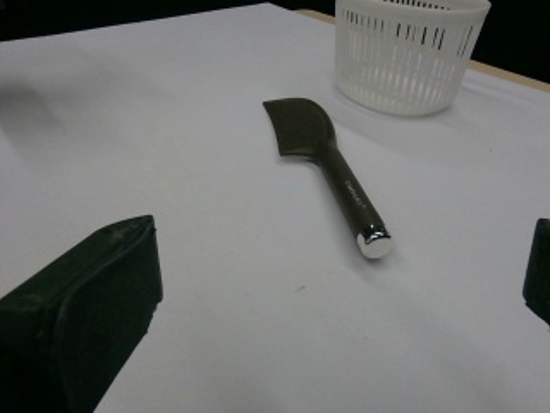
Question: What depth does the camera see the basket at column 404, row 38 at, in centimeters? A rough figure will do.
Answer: 30 cm

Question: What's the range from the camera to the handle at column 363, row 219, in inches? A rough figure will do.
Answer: 8 in

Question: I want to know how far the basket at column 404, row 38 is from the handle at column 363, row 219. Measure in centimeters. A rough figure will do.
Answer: 18 cm

